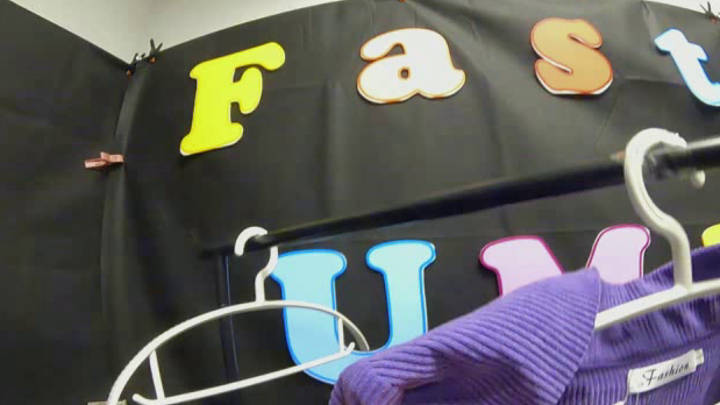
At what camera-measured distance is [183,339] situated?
777mm

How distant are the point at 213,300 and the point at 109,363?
1.416ft

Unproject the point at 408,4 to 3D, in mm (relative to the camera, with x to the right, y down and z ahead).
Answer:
(123, -601, 854)

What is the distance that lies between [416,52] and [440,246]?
508 mm

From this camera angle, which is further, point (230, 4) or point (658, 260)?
point (230, 4)

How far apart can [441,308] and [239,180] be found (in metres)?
0.54

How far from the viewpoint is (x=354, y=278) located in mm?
705

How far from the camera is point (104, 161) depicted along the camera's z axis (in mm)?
871

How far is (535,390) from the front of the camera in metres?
0.11

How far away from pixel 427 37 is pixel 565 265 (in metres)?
0.66

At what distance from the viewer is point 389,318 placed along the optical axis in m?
0.67

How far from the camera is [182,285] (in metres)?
0.79

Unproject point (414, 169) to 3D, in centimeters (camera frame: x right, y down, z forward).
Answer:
(10.9, -7.6, 73.5)

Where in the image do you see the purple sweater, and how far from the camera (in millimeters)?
(556,356), 116 millimeters

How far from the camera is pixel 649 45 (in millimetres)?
687

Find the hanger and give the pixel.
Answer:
(684, 293)

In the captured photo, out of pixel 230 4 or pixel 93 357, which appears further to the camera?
pixel 230 4

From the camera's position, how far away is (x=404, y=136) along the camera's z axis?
757 mm
